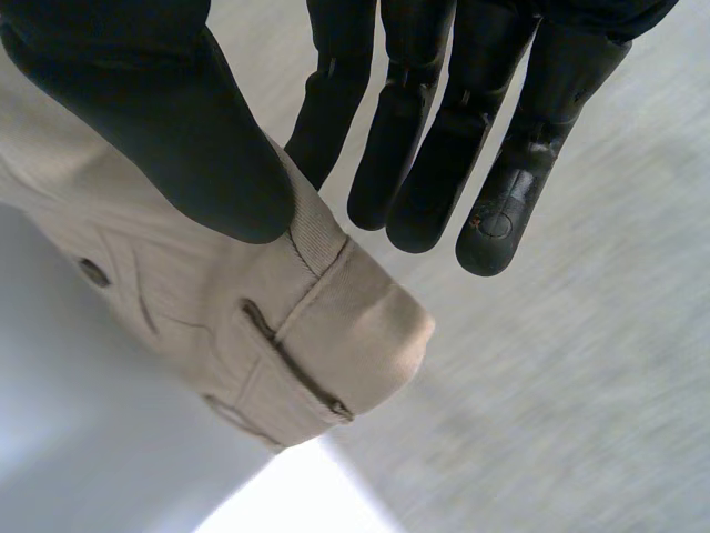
Along the camera's viewing axis, the surface at column 569, row 484 is 21.1 in out.
Looking through the camera, the surface at column 548, row 505 is about 21.4 in away.
The surface at column 338, row 518 and the surface at column 569, row 484 are 11.3 in apart.
